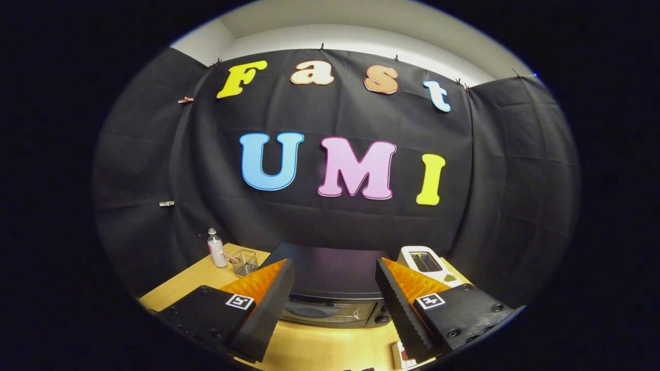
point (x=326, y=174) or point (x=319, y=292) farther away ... Point (x=326, y=174)
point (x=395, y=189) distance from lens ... 78 cm
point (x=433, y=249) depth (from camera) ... 83 cm
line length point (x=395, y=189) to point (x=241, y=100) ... 100 cm
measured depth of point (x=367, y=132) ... 75 cm
